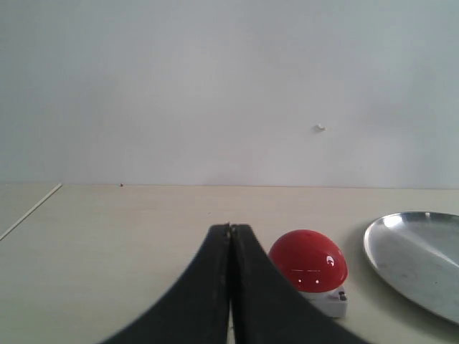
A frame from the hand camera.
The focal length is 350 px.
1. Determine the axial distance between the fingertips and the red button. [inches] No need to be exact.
9
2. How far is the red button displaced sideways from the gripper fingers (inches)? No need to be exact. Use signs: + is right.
+3
